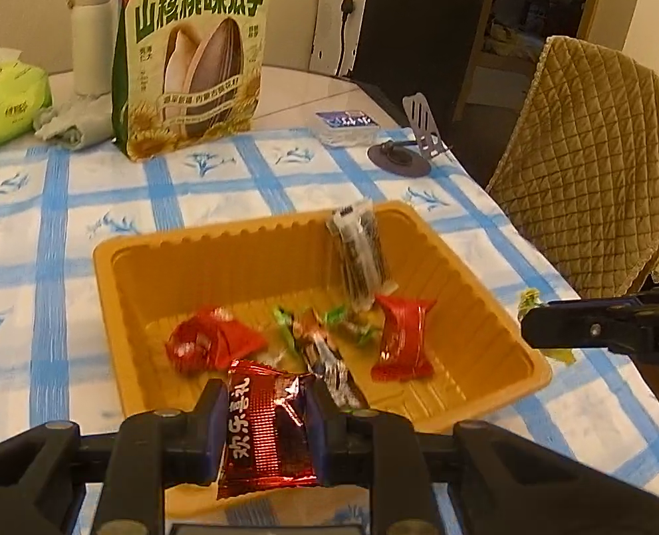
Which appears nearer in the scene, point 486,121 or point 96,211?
point 96,211

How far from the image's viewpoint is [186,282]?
14.72 inches

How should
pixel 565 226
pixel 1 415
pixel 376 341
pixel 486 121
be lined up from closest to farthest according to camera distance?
pixel 1 415
pixel 376 341
pixel 565 226
pixel 486 121

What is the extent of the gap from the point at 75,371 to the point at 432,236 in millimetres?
308

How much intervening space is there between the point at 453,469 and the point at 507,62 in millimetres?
3556

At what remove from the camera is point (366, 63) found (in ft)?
3.353

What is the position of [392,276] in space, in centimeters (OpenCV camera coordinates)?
(5.7, 0.8, 45.1)

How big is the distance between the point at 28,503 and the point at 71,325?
33.5 cm

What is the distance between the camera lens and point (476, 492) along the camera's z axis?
0.257ft

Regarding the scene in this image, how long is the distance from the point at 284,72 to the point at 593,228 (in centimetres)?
65.8

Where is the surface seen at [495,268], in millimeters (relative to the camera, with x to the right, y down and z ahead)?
(180, 1, 515)

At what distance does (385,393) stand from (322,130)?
15.77 inches

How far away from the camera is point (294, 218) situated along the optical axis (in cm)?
40.2

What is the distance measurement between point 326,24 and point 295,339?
1.020m

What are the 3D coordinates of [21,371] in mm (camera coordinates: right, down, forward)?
(-225, 78, 309)

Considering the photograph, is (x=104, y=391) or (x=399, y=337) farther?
(x=399, y=337)

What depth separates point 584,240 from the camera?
889mm

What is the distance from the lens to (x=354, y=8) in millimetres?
980

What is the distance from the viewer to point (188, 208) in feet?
1.625

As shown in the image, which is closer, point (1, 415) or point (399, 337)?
point (1, 415)

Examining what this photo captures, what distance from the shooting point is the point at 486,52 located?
298.5 cm

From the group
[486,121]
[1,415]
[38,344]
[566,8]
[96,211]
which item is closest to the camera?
[1,415]

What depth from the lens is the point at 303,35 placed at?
1.248 metres
